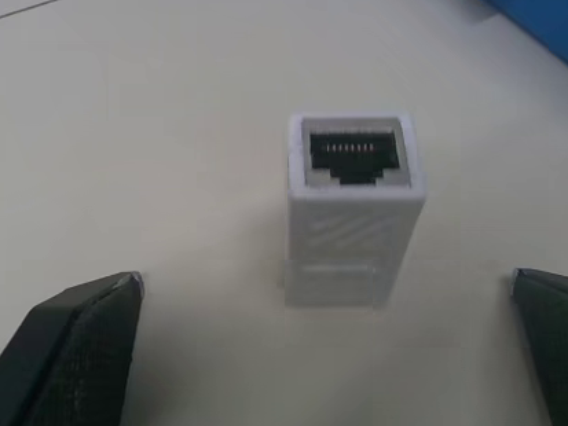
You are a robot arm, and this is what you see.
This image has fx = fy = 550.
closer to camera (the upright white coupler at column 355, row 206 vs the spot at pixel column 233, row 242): The upright white coupler at column 355, row 206.
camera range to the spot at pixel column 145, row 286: 4 inches.
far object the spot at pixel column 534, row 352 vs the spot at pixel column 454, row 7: The spot at pixel column 454, row 7.
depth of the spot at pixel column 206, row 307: 4 inches.
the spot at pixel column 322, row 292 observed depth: 4 inches.
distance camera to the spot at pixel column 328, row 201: 3 inches.
